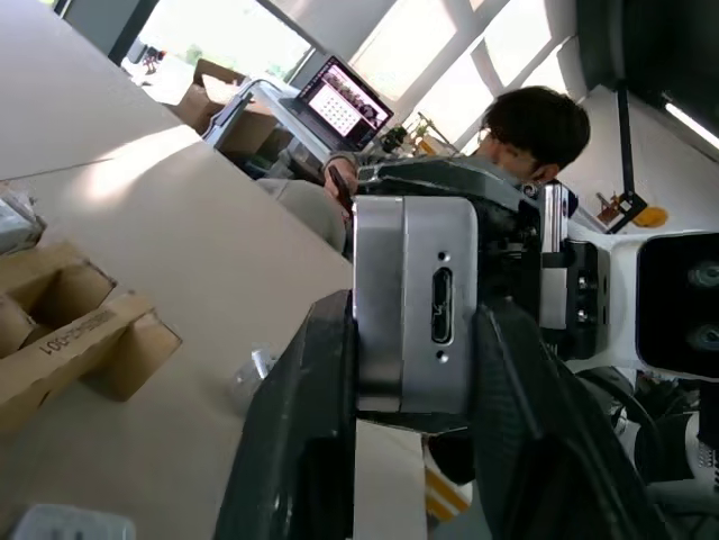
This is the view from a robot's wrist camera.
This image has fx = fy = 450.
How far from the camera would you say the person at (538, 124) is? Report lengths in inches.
36.8 in
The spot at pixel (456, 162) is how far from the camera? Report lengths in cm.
10.4 cm
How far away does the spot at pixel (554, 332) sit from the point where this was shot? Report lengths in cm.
15.1 cm
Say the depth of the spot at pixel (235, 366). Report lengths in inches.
12.5 in
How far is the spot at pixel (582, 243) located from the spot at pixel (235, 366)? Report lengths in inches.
9.7 in
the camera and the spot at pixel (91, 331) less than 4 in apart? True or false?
false
